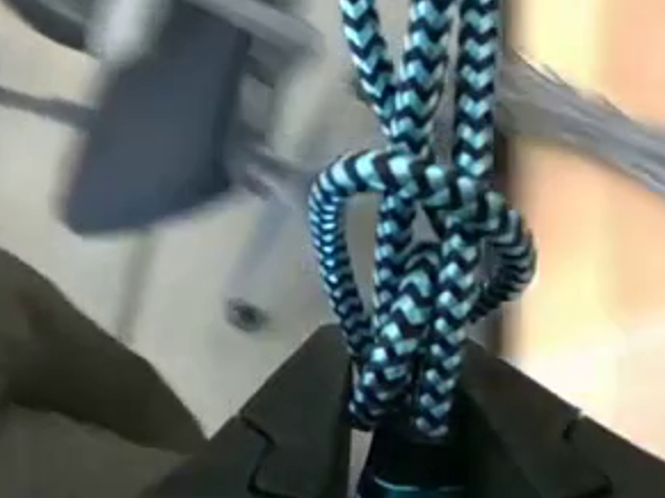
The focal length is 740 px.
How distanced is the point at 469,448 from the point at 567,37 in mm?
360

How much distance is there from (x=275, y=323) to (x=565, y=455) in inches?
67.23

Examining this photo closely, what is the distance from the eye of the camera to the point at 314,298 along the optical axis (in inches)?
67.12

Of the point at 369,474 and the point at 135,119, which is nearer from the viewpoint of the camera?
the point at 369,474

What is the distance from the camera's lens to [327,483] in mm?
65

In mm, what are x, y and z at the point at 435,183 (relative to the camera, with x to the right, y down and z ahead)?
(10, -7, 75)

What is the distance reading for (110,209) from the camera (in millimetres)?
1330

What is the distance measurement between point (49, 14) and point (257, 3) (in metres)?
0.509

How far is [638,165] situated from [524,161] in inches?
2.49

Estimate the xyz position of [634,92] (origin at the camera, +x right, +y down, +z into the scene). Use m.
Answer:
(0.144, -0.075, 0.356)

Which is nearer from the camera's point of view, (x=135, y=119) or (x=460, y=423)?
(x=460, y=423)

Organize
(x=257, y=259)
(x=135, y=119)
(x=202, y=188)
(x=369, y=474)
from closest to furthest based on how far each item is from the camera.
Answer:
(x=369, y=474)
(x=202, y=188)
(x=135, y=119)
(x=257, y=259)

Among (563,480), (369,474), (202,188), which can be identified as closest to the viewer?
(563,480)

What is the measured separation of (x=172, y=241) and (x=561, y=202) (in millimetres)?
1931

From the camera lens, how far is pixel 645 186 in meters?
0.334

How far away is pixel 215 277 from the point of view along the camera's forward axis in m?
1.977

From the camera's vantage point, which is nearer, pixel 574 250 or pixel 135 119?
pixel 574 250

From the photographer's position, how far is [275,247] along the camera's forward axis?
1862 millimetres

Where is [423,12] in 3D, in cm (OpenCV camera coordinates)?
(0.9, -2.4, 7.4)

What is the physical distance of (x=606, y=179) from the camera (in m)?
0.348

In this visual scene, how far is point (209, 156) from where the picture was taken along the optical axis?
118.9 cm

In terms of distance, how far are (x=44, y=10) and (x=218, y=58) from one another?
1.434ft

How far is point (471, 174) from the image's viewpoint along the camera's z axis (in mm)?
76
